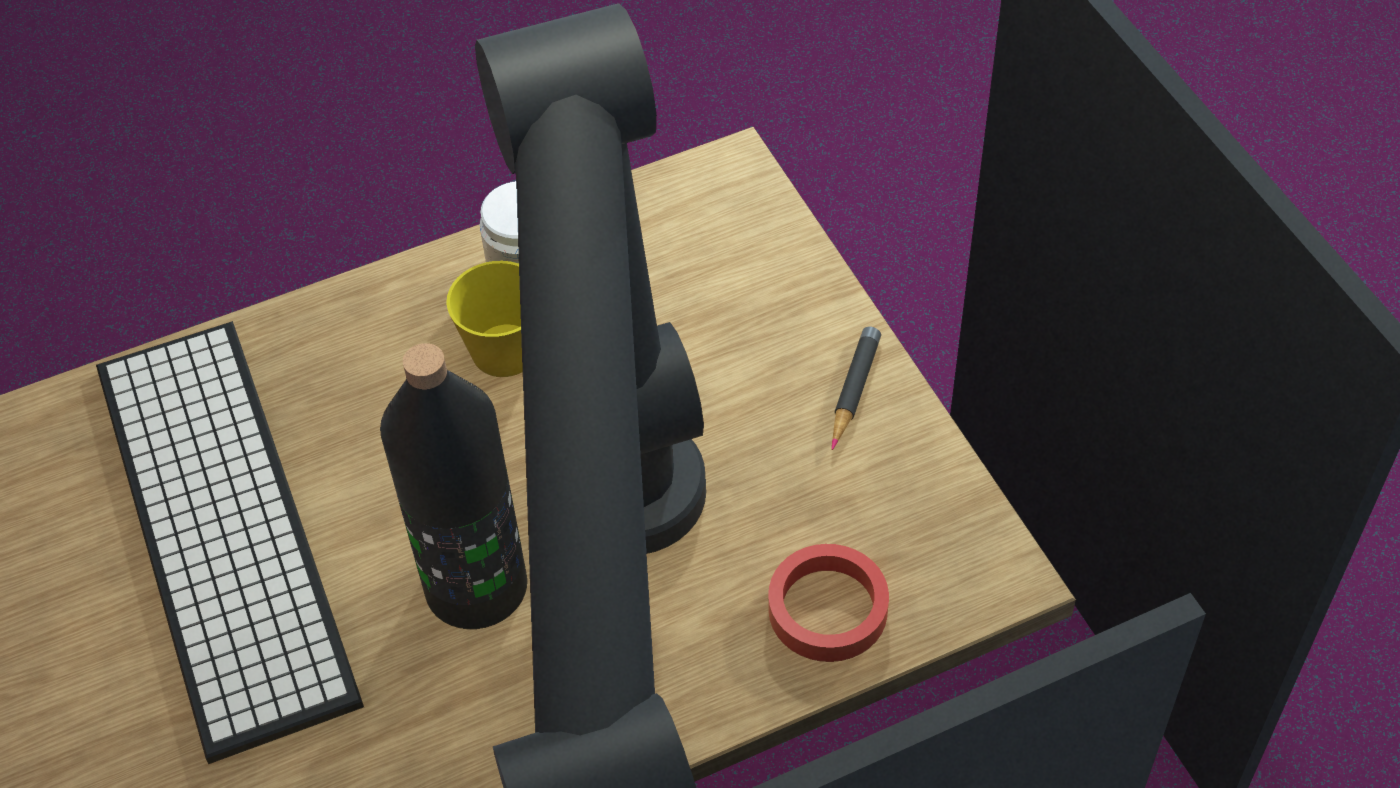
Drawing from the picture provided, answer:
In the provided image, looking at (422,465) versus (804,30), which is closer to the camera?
(422,465)

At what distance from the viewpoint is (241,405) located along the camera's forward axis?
1754 mm

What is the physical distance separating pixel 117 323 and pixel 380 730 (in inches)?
53.34

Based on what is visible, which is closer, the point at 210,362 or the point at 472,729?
the point at 472,729

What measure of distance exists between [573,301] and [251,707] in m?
0.501

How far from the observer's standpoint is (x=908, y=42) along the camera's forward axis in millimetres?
3039

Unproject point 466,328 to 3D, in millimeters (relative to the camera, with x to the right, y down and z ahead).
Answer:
(-207, -58, 1720)

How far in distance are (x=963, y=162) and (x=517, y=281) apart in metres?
1.262

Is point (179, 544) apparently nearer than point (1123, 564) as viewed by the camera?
Yes

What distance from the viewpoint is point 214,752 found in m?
1.546

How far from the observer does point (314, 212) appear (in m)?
2.859

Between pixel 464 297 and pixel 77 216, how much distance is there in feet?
4.327

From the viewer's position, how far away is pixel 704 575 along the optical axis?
5.407ft

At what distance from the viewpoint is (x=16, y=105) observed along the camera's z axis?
3014 millimetres

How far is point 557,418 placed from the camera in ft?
4.151

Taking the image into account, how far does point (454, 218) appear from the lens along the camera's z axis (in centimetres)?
284.4

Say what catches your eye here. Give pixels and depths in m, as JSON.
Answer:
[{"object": "bottle", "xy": [454, 493], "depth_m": 1.463}, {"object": "marker", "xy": [855, 381], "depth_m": 1.745}]

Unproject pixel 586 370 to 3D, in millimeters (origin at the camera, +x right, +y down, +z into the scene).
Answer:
(-75, -15, 1277)
